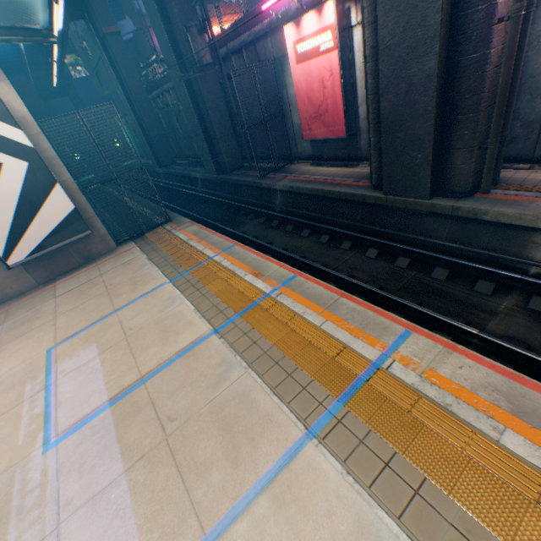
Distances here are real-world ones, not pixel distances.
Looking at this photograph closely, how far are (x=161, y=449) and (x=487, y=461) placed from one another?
13.3ft

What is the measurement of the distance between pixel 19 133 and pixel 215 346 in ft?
29.5

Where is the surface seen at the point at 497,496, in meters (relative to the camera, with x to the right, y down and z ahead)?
(2.24, 2.24, 2.67)

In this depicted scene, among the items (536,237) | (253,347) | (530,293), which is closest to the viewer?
(253,347)

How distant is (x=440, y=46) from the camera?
19.9ft

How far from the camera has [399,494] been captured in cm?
287

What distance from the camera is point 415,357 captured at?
4.09 meters

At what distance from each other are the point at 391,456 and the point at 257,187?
547 inches

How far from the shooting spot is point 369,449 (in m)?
3.28

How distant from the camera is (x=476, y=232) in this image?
7270 millimetres

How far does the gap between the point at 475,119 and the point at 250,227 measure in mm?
8765

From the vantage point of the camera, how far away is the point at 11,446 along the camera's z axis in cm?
461

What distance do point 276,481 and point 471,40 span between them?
9008 mm

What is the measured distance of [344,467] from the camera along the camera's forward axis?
319cm

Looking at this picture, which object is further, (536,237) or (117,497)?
(536,237)

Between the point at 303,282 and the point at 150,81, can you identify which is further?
the point at 150,81

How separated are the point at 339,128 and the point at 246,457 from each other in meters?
12.0

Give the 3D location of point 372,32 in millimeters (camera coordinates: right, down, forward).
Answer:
(2714, -6340, 7207)

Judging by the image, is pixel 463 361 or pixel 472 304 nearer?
pixel 463 361

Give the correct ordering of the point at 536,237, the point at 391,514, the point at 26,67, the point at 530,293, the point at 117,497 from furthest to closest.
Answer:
the point at 26,67
the point at 536,237
the point at 530,293
the point at 117,497
the point at 391,514

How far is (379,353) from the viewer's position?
429 cm

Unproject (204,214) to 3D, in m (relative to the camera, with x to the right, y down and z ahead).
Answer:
(-3.93, -3.37, 16.23)

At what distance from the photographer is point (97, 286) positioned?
8867 mm
